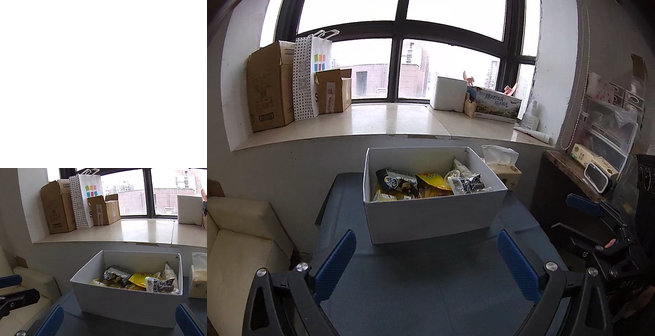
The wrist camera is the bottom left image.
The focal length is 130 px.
The snack packets at pixel (138, 281) is at a depth of 396 mm.
The additional distance from the camera to the spot at (29, 213), beyond the sill at pixel (143, 232), is 235 mm.
The distance from the camera to the spot at (33, 277) is 957 mm.
